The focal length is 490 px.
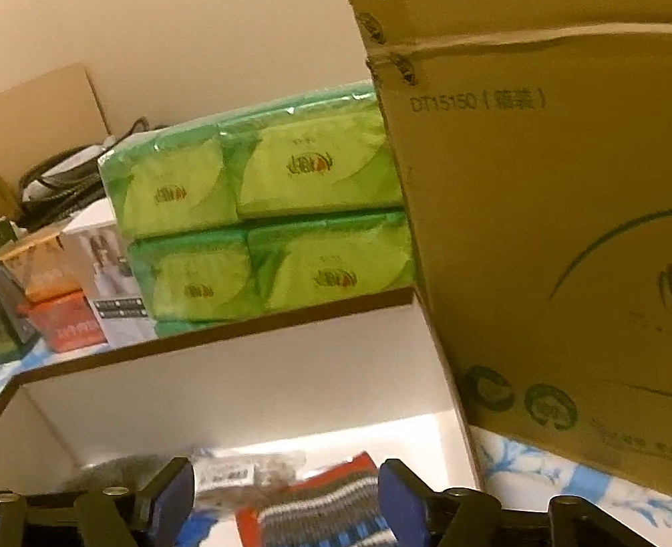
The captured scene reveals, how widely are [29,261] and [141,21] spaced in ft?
3.321

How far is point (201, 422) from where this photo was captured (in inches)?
14.95

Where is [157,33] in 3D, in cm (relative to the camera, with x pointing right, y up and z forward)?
(-48.0, 70.2, 124.6)

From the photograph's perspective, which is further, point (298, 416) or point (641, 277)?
point (298, 416)

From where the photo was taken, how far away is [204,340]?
0.349 metres

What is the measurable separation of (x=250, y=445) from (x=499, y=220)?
0.265 meters

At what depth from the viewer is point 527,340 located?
0.291 m

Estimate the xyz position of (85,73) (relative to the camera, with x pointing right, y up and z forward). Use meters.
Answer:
(-0.873, 0.757, 1.551)

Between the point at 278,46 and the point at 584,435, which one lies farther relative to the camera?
the point at 278,46

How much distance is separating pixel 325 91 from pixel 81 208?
1.007m

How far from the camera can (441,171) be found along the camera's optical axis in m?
0.279

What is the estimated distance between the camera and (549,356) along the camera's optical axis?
0.930 ft

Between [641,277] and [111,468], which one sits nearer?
[641,277]

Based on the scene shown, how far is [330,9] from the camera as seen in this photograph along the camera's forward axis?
916 millimetres

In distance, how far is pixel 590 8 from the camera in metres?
0.173

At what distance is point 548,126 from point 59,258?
22.89 inches

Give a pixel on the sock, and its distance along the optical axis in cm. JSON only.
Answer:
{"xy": [321, 535], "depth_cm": 26.9}

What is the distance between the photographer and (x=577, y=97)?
19.9 cm
